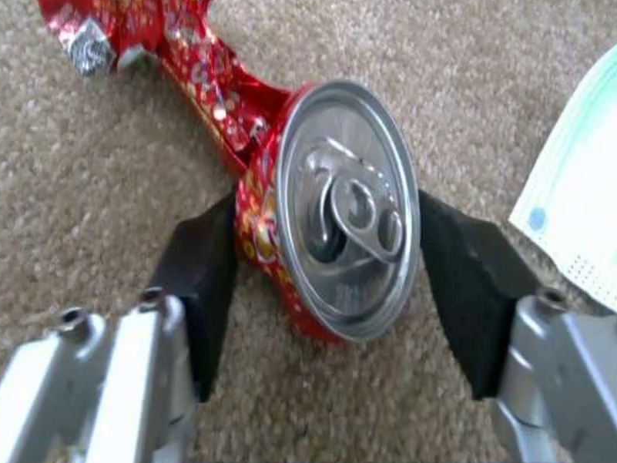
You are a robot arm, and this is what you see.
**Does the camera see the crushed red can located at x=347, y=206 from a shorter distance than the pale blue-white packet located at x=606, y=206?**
yes

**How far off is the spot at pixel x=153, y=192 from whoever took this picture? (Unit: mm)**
about 120 millimeters

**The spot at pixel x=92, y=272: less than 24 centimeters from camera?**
yes

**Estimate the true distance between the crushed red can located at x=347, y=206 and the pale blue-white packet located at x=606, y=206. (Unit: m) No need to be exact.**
about 0.12 meters

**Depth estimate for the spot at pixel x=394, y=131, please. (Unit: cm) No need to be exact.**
about 12 centimeters

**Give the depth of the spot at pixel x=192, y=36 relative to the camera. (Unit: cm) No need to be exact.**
about 12 centimeters

